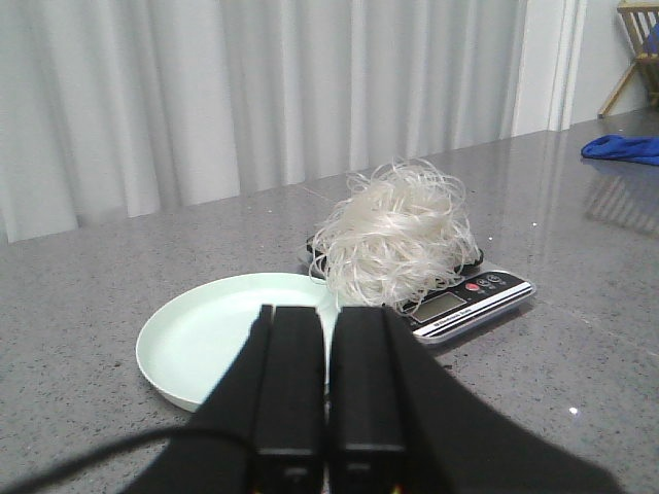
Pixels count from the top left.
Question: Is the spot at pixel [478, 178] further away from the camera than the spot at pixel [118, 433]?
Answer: yep

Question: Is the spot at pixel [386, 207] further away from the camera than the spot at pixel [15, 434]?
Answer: yep

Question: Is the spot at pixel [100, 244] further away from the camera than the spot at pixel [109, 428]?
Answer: yep

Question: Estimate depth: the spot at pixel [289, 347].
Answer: Roughly 9.7 cm from the viewpoint.

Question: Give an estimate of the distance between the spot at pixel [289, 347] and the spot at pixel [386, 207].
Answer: They're about 34.9 cm apart.

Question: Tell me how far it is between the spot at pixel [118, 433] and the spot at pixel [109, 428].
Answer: About 0.9 cm.

